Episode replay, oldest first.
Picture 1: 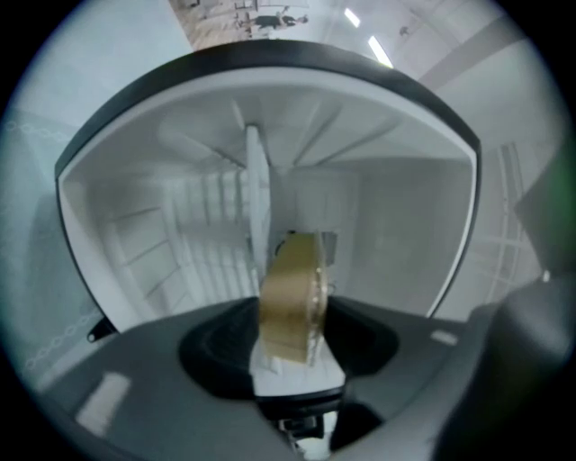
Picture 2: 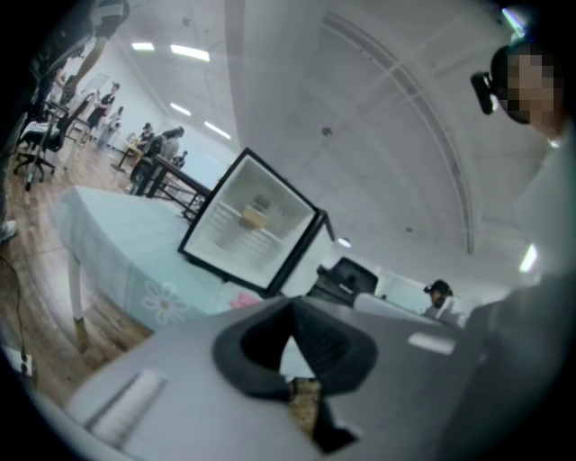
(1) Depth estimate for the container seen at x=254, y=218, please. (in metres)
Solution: 0.511 m
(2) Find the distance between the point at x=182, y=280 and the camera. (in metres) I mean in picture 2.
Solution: 0.336 m
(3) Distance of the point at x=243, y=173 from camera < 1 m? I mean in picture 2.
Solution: yes
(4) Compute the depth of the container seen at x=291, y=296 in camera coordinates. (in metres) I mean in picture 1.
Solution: 0.085 m
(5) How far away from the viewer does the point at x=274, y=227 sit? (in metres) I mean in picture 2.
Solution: 0.755 m
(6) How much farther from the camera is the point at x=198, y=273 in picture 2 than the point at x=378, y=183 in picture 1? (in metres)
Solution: 0.238 m
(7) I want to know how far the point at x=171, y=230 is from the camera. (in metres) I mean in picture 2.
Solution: 0.542 m
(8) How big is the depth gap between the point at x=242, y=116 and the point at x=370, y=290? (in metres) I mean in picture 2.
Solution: 0.942 m
